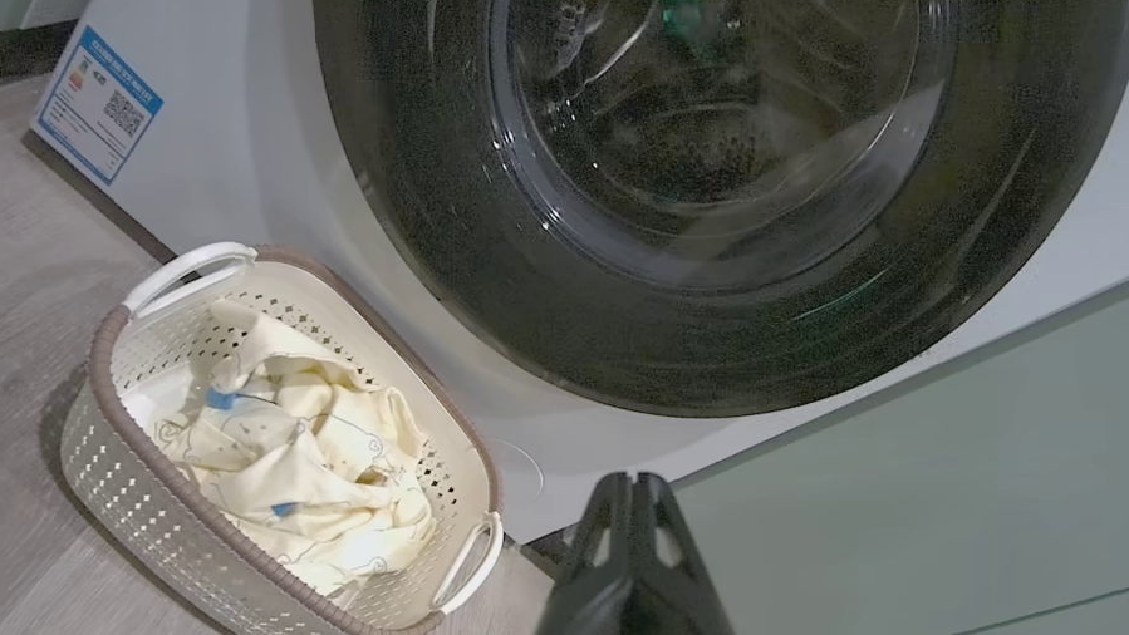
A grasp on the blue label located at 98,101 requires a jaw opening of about 7.6 cm.
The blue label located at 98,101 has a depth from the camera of 44.4 cm.
